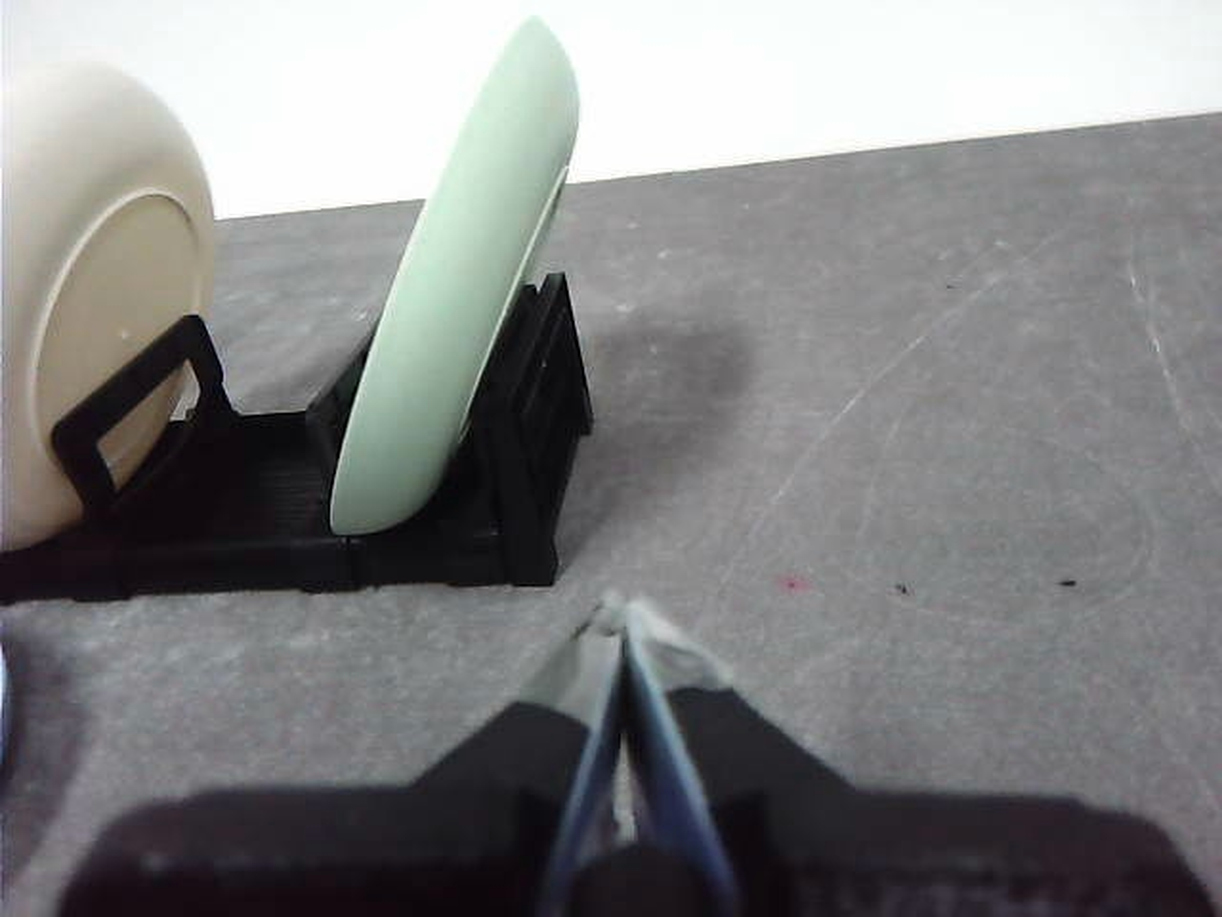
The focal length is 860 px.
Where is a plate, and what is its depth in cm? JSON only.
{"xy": [482, 228], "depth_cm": 23.9}
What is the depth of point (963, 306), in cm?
45.6
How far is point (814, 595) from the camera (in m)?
0.298
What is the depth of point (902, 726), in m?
0.249
